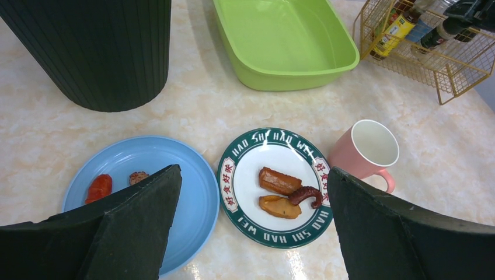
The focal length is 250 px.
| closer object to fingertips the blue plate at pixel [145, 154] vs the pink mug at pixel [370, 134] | The blue plate. |
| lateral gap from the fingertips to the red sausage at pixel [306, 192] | 8.4 centimetres right. |
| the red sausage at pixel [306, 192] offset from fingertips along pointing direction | 10.6 centimetres. |
